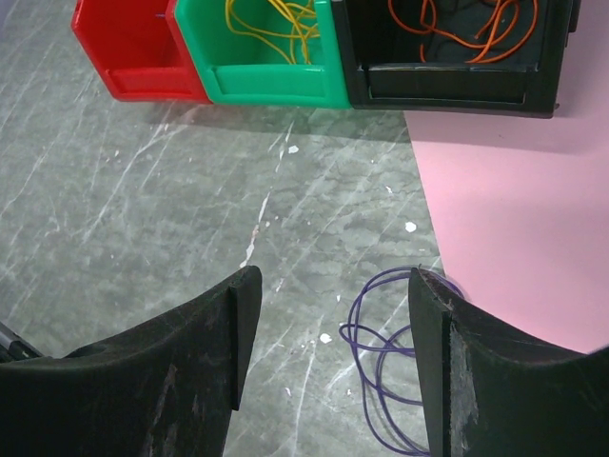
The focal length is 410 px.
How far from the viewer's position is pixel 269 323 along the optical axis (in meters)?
0.31

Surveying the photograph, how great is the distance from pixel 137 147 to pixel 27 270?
0.19m

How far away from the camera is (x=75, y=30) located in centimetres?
35.1

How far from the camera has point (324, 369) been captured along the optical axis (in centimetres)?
27.8

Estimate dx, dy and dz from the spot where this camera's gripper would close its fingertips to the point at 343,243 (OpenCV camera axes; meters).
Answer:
(0.016, -0.008, 0.137)

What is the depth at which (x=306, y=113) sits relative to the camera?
31.9cm

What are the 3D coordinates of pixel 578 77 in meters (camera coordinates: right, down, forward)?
(0.161, -0.089, 0.224)

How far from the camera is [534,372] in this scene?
0.04 m

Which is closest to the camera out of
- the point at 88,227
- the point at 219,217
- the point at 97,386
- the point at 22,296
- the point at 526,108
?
the point at 97,386

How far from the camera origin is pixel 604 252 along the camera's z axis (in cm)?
20.4

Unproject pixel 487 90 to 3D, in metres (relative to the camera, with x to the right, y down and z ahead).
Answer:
(0.100, -0.075, 0.215)

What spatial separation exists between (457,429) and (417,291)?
0.05 meters

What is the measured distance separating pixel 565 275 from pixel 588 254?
0.02 metres

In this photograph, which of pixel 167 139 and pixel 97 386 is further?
pixel 167 139

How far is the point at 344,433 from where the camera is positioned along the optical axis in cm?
26.4

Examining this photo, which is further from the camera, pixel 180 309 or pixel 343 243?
pixel 343 243

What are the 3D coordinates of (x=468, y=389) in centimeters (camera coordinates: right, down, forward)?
(3.0, 2.9, 7.1)

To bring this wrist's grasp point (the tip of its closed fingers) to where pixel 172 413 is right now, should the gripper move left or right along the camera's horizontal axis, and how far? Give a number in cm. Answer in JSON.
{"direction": "left", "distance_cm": 3.5}

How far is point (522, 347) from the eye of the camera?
0.07 m

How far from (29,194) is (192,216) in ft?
0.81

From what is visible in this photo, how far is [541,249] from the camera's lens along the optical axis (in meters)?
0.22

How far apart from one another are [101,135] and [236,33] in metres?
0.21

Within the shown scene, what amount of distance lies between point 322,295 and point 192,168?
0.17 metres

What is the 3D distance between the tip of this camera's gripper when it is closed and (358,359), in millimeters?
138

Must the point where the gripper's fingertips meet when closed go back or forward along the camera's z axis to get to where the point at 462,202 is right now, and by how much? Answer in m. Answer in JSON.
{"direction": "forward", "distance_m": 0.098}

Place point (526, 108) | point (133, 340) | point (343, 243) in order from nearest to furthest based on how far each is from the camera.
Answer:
point (133, 340), point (526, 108), point (343, 243)

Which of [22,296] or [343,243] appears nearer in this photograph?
[343,243]
